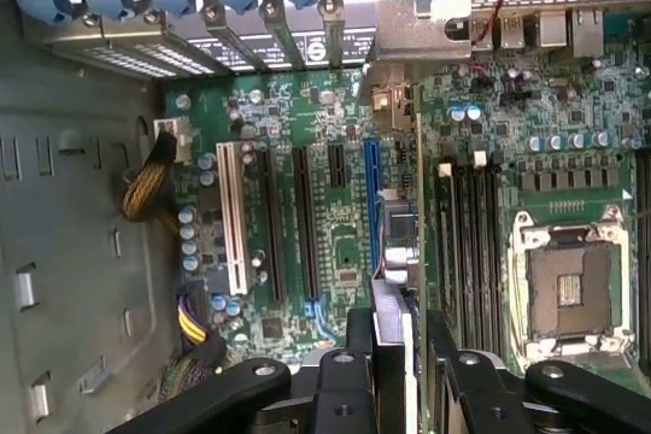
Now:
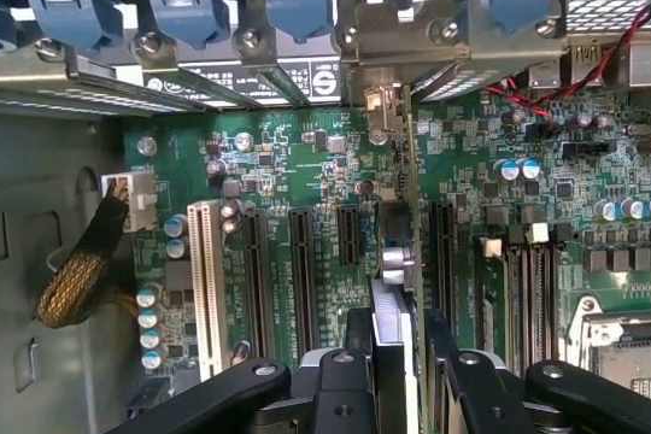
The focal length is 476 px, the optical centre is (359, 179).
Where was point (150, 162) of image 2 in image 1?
[185, 114]
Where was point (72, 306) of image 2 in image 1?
[145, 203]
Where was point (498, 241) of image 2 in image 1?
[448, 164]
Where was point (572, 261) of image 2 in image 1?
[509, 184]
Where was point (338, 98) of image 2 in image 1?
[327, 62]
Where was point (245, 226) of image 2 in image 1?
[259, 159]
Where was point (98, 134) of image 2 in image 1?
[147, 93]
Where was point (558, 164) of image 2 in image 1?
[496, 110]
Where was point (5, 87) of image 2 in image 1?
[118, 42]
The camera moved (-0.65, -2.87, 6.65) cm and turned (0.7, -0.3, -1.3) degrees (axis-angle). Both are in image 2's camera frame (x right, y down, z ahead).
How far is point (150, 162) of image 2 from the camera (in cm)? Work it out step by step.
Match in image 1: (185, 114)
Lens distortion: small
Without the rotation = (185, 114) rotated by (-0.7, 0.3, 1.3) degrees = (190, 116)
Parallax in y = 116 - 162 = -46 px
Pixels from centre = 116 - 179 = -63 px
Depth = (focal length * move down - pixels from centre * move ahead) / parallax = (476 * (-2.87) - (-63) * 6.65) / (-46) = (-1366.12 - (-418.95)) / (-46) = -947.17 / (-46) = 20.6 cm
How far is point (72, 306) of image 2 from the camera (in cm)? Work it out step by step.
Match in image 1: (145, 203)
Lens distortion: small
Without the rotation = (145, 203) rotated by (-0.7, 0.3, 1.3) degrees = (147, 204)
Parallax in y = 204 - 306 = -102 px
Pixels from centre = 204 - 179 = 25 px
Depth = (focal length * move down - pixels from centre * move ahead) / parallax = (476 * (-2.87) - 25 * 6.65) / (-102) = (-1366.12 - 166.25) / (-102) = -1532.37 / (-102) = 15.0 cm
